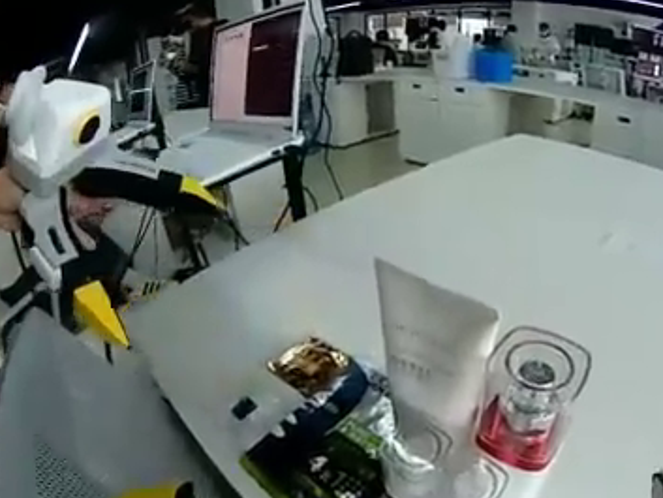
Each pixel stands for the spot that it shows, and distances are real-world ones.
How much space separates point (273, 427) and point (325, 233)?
35.5 cm

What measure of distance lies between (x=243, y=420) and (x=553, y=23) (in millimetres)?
5542

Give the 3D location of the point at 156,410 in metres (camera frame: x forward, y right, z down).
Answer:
(0.356, -0.188, 0.154)

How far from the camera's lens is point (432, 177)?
790 millimetres

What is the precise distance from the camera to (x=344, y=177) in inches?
121.43

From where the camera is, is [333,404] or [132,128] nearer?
[333,404]

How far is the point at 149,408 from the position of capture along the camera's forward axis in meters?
0.360

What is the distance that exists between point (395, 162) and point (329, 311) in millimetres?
2993

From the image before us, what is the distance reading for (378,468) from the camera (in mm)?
259

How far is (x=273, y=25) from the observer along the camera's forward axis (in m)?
0.626

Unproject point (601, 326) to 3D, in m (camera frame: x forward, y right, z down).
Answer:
(0.345, 0.286, 0.077)

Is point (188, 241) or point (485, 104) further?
point (485, 104)

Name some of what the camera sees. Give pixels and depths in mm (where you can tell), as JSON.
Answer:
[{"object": "white tube", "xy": [431, 350], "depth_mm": 155}, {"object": "open laptop", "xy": [254, 74], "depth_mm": 690}, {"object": "grey mesh chair", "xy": [70, 423]}]

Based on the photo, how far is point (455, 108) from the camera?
271.2 cm

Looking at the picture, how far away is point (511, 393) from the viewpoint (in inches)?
5.21

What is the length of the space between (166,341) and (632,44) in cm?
515.5

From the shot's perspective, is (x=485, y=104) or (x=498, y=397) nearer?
(x=498, y=397)

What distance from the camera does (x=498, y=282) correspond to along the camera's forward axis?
17.46 inches
